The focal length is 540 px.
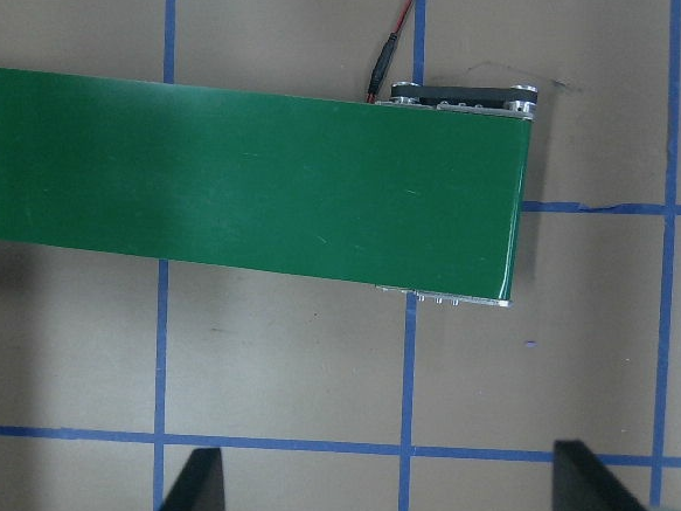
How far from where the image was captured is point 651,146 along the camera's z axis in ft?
1.667

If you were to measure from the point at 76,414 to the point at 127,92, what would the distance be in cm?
32.6

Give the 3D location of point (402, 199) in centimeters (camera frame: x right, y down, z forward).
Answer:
(5.2, -4.7, 45.3)

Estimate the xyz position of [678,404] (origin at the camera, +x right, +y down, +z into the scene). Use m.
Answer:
(0.327, 0.144, 0.517)

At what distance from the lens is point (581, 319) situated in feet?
1.703

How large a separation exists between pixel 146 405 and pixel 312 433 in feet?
0.557

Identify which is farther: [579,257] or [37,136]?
[579,257]

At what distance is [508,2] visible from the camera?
51.1 centimetres

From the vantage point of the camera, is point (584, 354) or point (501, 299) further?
point (584, 354)

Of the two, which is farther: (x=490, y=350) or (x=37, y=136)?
(x=490, y=350)

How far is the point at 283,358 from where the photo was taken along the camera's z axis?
1.764 ft

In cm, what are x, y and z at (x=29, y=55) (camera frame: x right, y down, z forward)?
(-31.1, -20.0, 54.1)

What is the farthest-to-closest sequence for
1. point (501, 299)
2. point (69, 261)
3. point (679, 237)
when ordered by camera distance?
point (69, 261), point (679, 237), point (501, 299)

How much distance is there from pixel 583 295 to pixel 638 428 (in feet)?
0.463

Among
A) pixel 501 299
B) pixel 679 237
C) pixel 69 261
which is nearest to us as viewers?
pixel 501 299

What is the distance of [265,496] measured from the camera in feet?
1.788

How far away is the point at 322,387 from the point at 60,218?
0.938 feet

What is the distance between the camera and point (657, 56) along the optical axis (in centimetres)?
50.4

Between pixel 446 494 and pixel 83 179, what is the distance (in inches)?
17.68

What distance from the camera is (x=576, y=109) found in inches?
20.12

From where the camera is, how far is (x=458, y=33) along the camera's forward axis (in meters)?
0.515

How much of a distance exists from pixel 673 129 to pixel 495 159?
20.0 centimetres

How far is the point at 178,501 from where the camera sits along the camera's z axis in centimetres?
11.7
